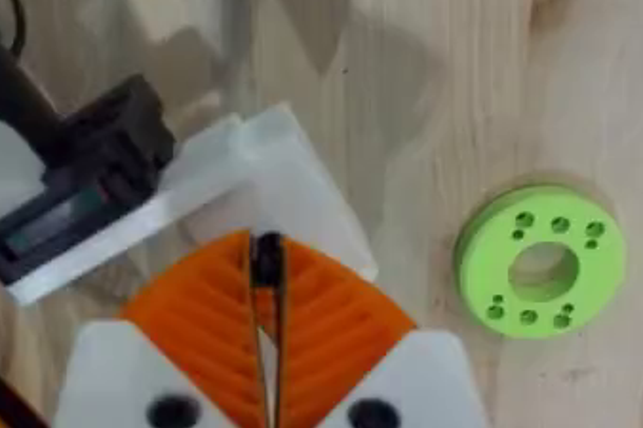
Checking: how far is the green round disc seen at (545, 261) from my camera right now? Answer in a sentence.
It's about 39.0 centimetres away.
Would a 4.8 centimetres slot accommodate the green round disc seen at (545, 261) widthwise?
no
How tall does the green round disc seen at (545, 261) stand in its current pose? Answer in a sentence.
I'd say 2.1 centimetres.
